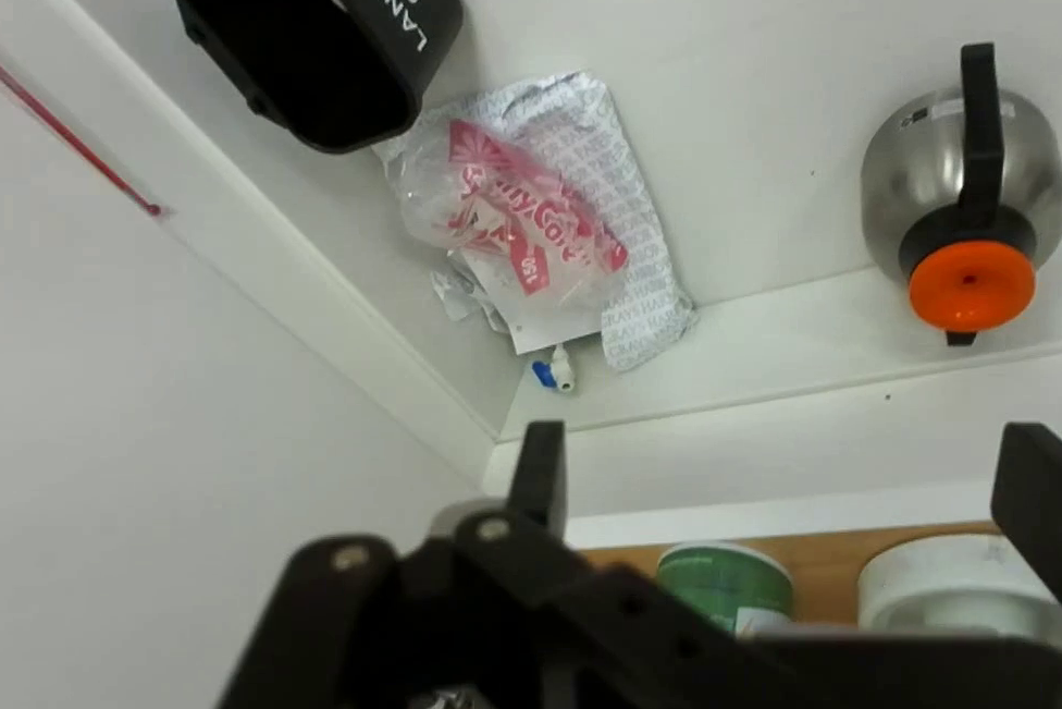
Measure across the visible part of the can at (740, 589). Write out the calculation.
Actual span ≈ 6.4 cm
Edge pixels: (665, 552), (790, 615)
Span in the image = sqrt((790 - 665)^2 + (615 - 552)^2) = 140 px
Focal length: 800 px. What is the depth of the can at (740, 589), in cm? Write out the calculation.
Depth = focal length * actual span / span in the image = 800 * 6.4 / 140 = 36.6 cm
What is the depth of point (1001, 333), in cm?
72.5
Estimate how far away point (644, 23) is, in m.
0.691
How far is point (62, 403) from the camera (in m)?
0.563
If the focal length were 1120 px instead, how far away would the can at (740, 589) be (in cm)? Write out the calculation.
Depth = focal length * actual span / span in the image = 1120 * 6.4 / 140 = 51.2 cm
